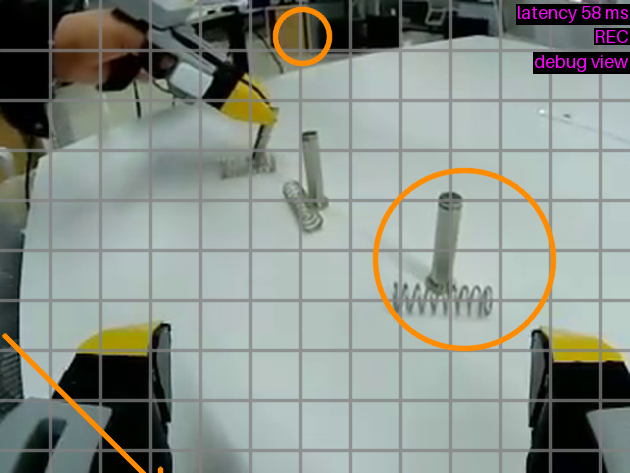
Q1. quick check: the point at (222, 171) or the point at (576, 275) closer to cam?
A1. point at (576, 275)

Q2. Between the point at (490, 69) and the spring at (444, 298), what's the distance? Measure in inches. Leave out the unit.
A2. 23.1

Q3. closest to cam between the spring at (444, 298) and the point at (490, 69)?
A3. spring at (444, 298)

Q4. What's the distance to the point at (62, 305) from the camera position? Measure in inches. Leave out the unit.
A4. 8.4

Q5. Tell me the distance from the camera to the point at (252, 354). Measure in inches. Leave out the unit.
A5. 7.1

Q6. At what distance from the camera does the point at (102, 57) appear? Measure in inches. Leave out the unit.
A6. 9.6

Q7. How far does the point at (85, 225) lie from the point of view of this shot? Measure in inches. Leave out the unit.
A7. 11.5

